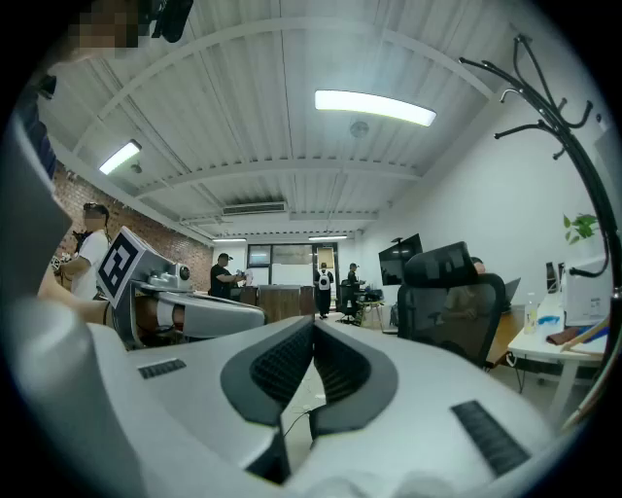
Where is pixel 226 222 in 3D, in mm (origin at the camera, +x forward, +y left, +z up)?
(3208, 2135, 660)

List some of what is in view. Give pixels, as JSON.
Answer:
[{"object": "chair", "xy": [453, 302]}]

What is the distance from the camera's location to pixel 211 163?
1.769 meters

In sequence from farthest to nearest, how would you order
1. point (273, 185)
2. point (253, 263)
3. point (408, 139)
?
point (253, 263) → point (273, 185) → point (408, 139)

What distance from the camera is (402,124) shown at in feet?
4.223

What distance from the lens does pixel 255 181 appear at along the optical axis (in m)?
2.314

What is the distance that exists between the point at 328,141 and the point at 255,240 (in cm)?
345.9

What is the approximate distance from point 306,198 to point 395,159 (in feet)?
5.952

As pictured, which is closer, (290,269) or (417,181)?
(417,181)

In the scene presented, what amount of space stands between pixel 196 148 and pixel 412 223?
3587 mm

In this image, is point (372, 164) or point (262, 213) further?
point (262, 213)

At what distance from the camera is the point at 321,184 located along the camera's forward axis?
8.239ft

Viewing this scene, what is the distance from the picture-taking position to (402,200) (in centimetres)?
255.0

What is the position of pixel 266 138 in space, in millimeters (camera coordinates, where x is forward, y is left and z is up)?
(1534, 606, 1392)

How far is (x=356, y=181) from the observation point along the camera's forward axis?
243.9cm

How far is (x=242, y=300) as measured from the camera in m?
2.137

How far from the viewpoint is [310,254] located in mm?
4415

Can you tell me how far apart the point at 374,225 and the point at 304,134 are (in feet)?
9.813
